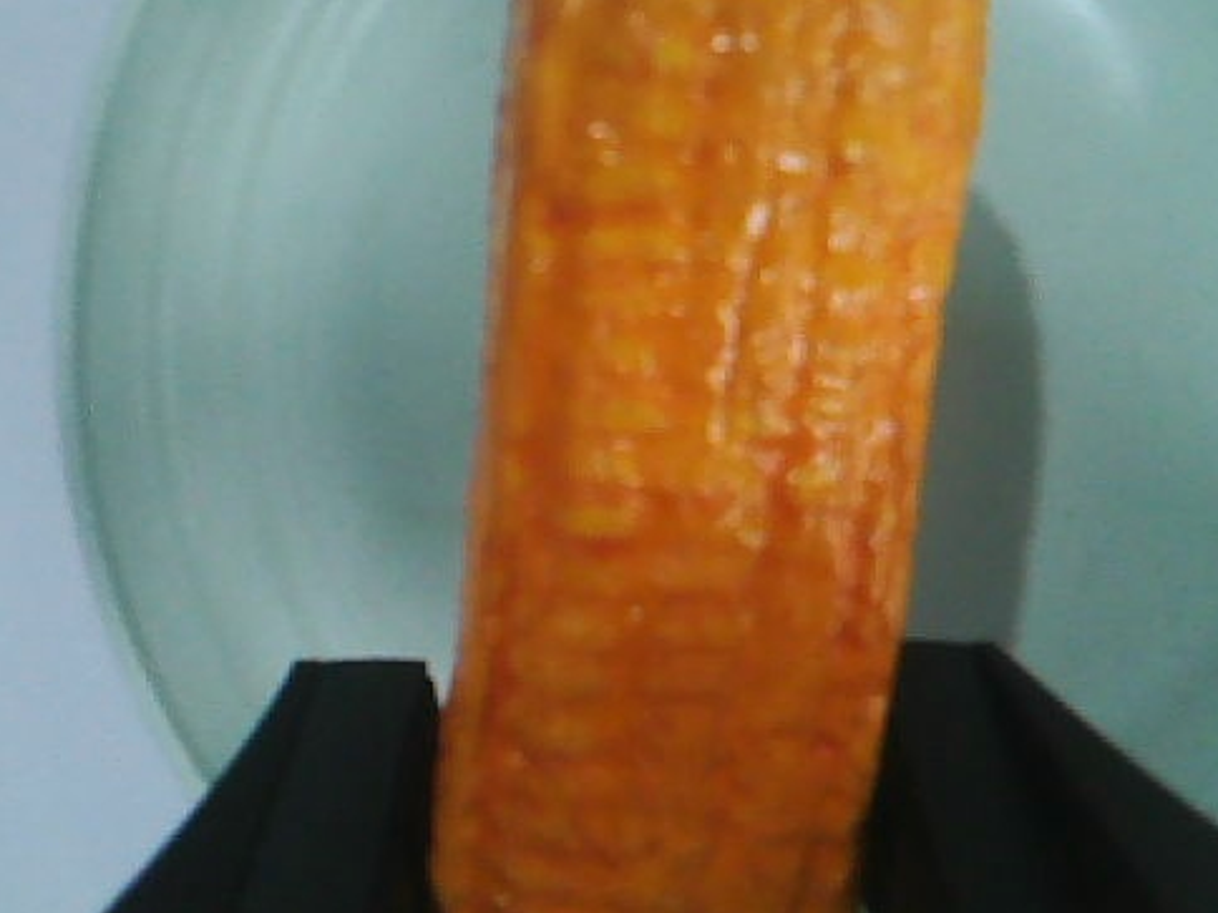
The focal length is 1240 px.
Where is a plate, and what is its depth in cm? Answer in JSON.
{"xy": [1181, 491], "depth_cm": 15.0}
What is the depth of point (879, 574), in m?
0.095
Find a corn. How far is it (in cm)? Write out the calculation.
Position in the image: (743, 69)
Edge pixels: (486, 418), (922, 459)
Apparent size = sqrt((922 - 486)**2 + (459 - 418)**2) = 438 px
True size ~ 3.4 cm
Depth = focal length * true size / apparent size = 1240 * 3.4 / 438 = 9.6 cm
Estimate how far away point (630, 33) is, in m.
0.090
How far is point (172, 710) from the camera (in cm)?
20.2
